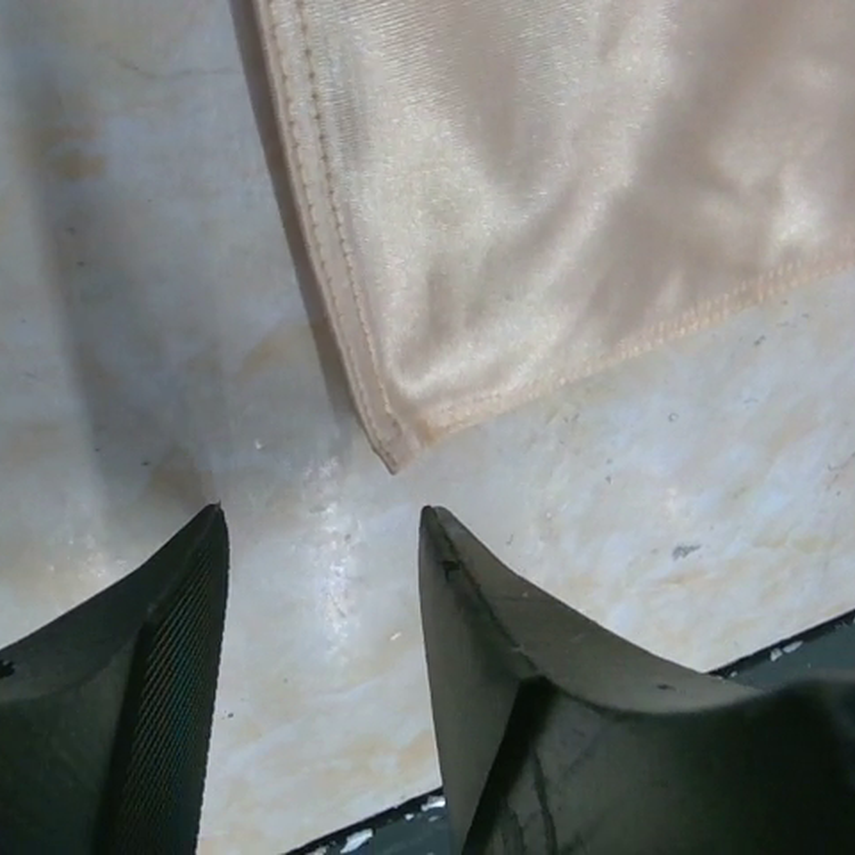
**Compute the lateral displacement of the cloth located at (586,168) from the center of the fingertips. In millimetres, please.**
49 mm to the right.

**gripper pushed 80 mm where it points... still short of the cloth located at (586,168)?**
No.

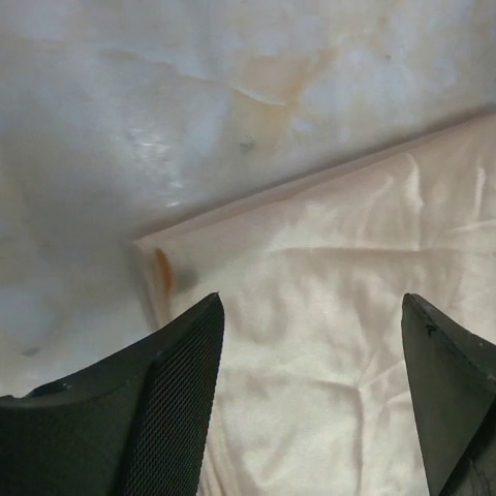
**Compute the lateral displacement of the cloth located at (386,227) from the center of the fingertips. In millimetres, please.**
39 mm to the right.

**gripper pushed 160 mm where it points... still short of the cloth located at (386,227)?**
No.

